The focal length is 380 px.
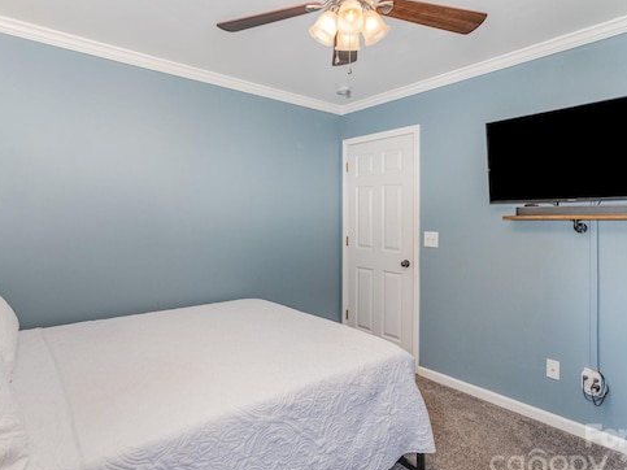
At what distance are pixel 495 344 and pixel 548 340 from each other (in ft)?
1.20

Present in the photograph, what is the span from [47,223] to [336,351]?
194cm

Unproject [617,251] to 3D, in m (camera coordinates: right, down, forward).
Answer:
(1.75, 0.09, 2.24)

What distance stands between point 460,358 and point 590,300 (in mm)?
1030

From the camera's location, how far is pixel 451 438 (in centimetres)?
236

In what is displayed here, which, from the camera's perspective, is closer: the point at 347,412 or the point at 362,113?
the point at 347,412

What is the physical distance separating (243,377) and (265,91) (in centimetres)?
251

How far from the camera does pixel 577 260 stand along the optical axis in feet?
7.87

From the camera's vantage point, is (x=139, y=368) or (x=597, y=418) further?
(x=597, y=418)

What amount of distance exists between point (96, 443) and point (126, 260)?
1.68 metres

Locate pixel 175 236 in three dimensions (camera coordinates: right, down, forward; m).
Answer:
(-1.04, 0.01, 2.85)

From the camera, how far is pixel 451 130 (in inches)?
118

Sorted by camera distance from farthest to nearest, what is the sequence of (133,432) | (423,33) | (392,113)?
1. (392,113)
2. (423,33)
3. (133,432)

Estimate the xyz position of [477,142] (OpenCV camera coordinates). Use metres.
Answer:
(1.22, -0.70, 2.85)

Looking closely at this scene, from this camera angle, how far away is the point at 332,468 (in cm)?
159

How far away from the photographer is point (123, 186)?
2.61 m

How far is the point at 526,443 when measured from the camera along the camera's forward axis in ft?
7.62

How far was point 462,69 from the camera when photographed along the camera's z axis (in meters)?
2.86

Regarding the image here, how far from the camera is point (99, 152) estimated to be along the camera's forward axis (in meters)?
2.51

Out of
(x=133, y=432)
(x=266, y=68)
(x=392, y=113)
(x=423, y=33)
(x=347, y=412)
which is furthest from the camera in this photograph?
(x=392, y=113)

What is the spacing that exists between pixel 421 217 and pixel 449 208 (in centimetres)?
27

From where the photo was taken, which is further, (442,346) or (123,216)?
(442,346)

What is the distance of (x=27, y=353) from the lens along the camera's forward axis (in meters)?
1.80
